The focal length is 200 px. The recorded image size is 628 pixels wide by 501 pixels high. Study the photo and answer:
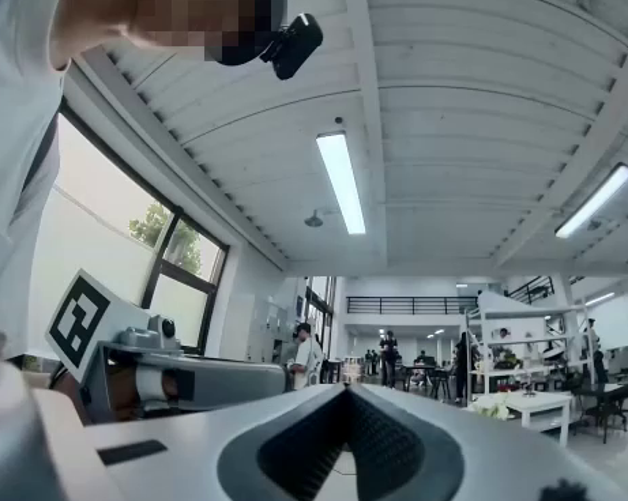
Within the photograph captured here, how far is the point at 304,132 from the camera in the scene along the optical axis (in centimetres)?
173.8

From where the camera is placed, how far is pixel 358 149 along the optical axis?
1781 millimetres

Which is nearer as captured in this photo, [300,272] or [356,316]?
[300,272]

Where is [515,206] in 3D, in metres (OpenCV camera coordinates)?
(2.307, -0.621, 1.736)

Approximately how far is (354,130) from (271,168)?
37.28 inches

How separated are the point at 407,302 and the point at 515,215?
349.5 cm

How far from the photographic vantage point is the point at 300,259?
160.36 inches

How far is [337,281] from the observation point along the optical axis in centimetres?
512.6

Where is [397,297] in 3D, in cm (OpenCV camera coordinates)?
(209.9, 117.4, 483.6)

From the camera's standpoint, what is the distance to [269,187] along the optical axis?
242.6cm

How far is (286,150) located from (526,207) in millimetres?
2750

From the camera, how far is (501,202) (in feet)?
5.854

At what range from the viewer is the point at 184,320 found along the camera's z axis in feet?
7.906

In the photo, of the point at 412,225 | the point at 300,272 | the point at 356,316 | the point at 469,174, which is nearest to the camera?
the point at 469,174

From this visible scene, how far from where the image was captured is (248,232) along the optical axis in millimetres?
3055

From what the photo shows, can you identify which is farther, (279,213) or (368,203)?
(279,213)

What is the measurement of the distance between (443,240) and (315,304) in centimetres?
316.5

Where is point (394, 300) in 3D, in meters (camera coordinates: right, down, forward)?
(2.098, 1.288, 5.006)

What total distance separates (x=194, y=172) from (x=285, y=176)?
102.5 centimetres

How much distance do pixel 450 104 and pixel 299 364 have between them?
9.502 feet

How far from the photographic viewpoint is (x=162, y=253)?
2.169 metres

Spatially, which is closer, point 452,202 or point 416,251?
point 452,202

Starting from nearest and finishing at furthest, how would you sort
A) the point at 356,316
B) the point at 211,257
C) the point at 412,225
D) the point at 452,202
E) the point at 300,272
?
1. the point at 452,202
2. the point at 412,225
3. the point at 211,257
4. the point at 300,272
5. the point at 356,316
